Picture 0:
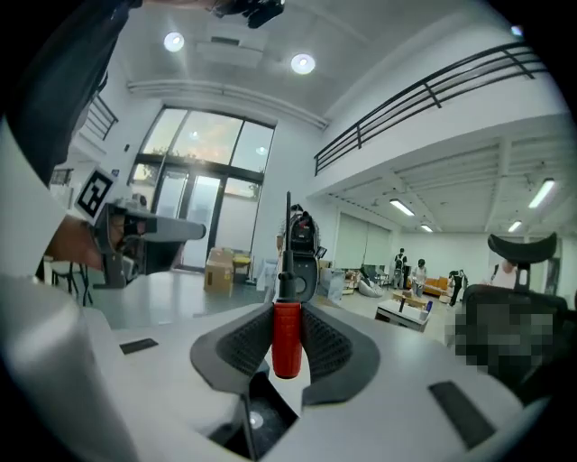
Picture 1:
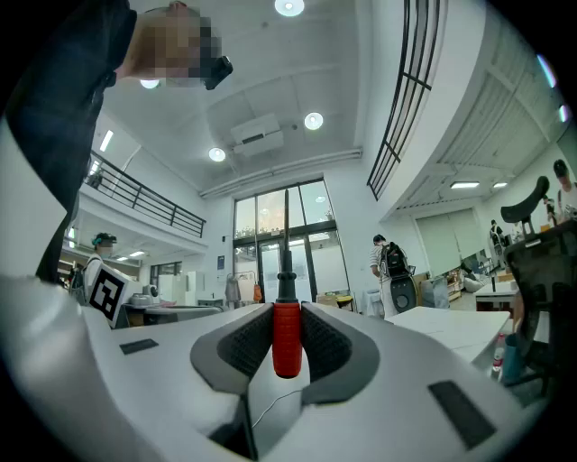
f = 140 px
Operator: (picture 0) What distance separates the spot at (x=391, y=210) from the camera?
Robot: 3.61 metres
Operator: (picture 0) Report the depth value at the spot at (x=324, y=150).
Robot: 3.16 metres
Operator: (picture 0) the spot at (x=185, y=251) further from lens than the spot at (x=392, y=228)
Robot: No
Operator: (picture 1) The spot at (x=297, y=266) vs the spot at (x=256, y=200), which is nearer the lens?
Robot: The spot at (x=297, y=266)
